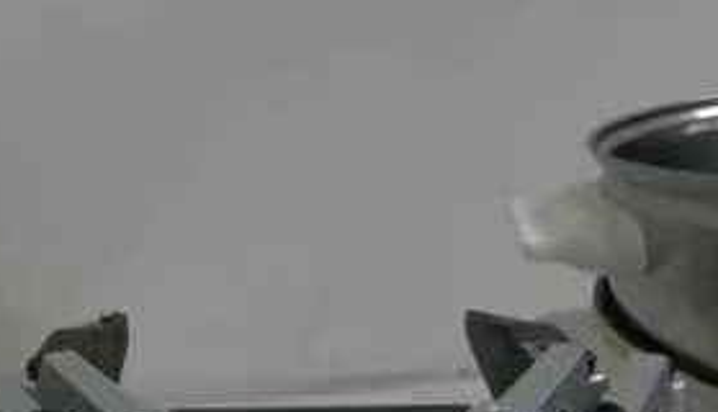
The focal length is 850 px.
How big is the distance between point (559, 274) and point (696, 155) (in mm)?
251

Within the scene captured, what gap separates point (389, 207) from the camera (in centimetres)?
66.3

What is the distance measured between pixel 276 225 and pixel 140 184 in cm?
11.3

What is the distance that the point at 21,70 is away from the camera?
637 millimetres

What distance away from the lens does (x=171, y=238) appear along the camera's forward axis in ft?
2.182

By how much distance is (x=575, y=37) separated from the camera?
2.103ft

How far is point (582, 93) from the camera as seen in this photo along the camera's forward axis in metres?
0.649

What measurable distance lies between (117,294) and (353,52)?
0.270m

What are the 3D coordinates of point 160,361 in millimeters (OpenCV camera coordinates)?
(-162, 126, 684)

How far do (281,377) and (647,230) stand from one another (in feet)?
1.364

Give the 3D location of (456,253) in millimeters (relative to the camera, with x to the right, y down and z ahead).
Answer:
(73, 35, 671)

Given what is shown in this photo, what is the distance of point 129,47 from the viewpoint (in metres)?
0.635

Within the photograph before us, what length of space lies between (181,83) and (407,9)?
0.182 meters

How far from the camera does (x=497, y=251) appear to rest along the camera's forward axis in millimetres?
671

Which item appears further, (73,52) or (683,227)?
(73,52)

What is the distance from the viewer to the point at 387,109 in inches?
25.53

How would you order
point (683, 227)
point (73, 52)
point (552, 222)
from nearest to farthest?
point (683, 227) → point (552, 222) → point (73, 52)

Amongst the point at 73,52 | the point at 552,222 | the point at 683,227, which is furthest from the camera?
the point at 73,52

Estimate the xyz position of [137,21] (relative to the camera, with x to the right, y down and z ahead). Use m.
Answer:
(-0.172, -0.142, 0.631)

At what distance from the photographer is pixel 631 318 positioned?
0.359 metres

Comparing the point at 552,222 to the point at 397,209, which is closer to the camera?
the point at 552,222

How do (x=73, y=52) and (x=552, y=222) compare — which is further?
(x=73, y=52)

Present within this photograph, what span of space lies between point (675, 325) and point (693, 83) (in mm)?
373
